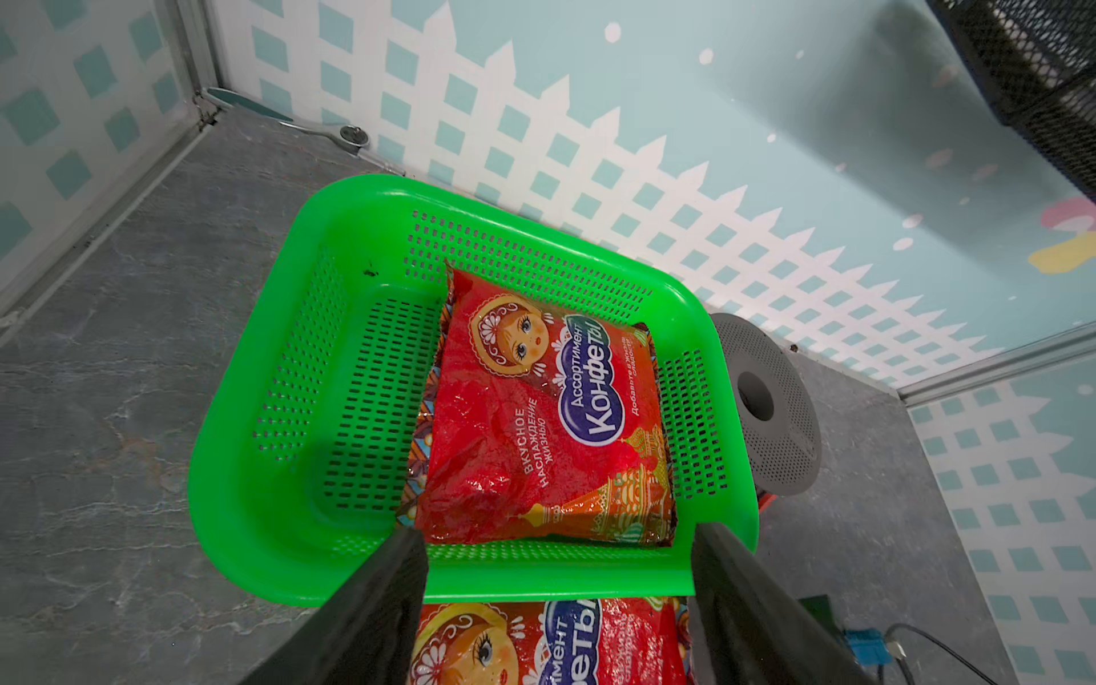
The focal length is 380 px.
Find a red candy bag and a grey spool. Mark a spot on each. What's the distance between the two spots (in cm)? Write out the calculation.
Red candy bag: pixel (538, 448), depth ~ 30.3 cm
Grey spool: pixel (778, 415), depth ~ 42.9 cm
Offset in the image plane ~ 26.3 cm
Depth offset = 42.9 - 30.3 = 12.6 cm
Straight-line distance = sqrt(offset in the image plane**2 + depth offset**2) = sqrt(26.3**2 + 12.6**2) = 29.2 cm
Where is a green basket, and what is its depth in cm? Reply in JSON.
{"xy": [298, 467], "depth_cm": 26.2}
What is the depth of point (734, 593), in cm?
7.2
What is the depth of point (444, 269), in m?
0.362
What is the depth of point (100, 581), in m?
0.213
